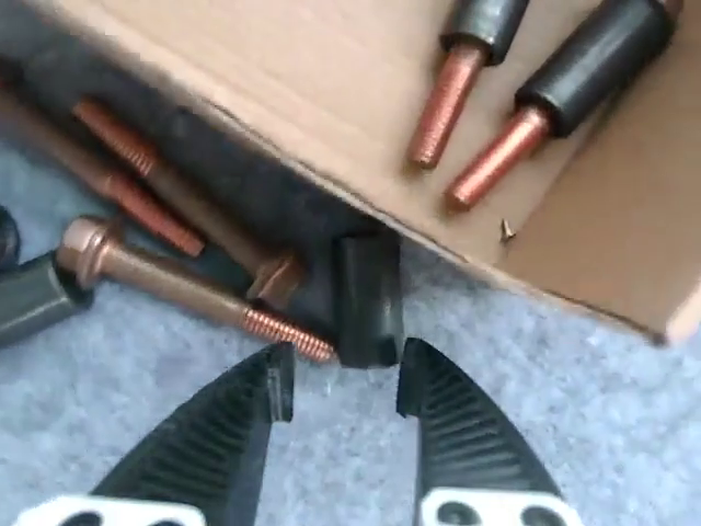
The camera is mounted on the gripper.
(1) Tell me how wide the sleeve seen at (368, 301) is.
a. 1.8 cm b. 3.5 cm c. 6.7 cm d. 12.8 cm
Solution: a
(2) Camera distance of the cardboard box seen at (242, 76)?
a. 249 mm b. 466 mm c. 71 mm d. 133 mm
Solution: d
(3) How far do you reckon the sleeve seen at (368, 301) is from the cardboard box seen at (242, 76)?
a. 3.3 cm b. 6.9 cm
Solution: b
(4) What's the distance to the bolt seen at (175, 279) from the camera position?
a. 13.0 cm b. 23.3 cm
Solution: a
